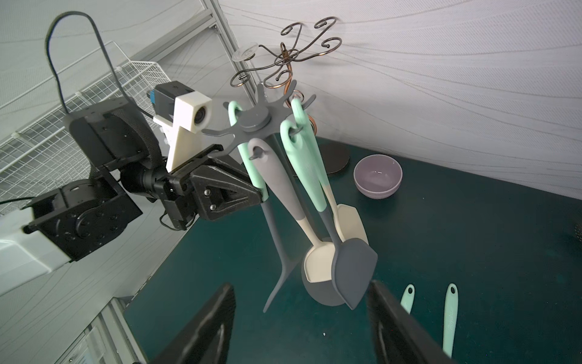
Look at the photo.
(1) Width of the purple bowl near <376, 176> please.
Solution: about 5in
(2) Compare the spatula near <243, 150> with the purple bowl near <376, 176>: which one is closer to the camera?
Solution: the spatula
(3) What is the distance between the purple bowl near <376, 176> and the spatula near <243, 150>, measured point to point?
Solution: about 18in
